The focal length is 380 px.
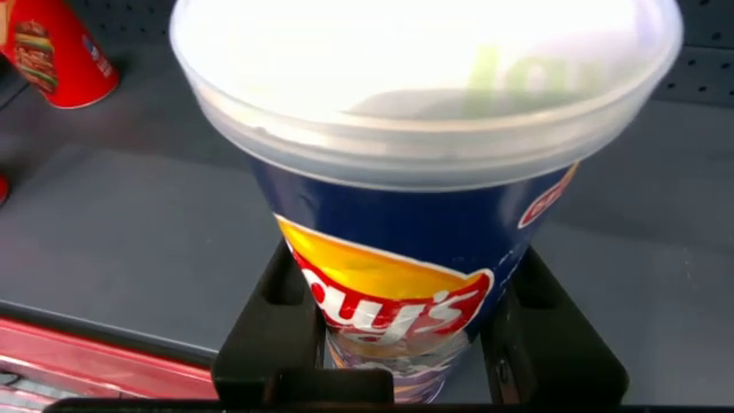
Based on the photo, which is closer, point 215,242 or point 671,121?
point 215,242

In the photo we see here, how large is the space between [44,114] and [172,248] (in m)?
0.218

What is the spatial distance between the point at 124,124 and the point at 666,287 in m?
0.442

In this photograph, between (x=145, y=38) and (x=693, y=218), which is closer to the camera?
(x=693, y=218)

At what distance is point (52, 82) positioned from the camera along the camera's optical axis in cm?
31.9

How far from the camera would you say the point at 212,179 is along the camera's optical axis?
0.297m

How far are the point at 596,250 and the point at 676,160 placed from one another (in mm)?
128

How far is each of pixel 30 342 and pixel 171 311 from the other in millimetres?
86

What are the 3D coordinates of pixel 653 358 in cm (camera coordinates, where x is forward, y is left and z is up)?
(21.5, -16.4, -8.5)

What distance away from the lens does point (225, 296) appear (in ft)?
0.775

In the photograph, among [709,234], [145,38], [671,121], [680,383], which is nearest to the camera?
[680,383]

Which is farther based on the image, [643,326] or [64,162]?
[64,162]

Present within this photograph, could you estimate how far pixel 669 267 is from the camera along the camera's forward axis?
0.818 feet

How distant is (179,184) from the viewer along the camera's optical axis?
0.968 feet

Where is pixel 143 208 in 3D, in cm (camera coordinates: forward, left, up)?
(28.1, 16.7, 0.1)

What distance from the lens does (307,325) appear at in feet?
0.254

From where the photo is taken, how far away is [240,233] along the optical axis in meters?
0.266

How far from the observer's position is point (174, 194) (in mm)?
289

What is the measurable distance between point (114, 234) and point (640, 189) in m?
0.393

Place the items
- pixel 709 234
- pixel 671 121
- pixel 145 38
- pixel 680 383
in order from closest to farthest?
pixel 680 383
pixel 709 234
pixel 671 121
pixel 145 38

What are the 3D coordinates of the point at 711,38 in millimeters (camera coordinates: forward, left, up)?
(293, -269, 134)

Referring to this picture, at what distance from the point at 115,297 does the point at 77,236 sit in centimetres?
6.6

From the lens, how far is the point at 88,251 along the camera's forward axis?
0.847ft
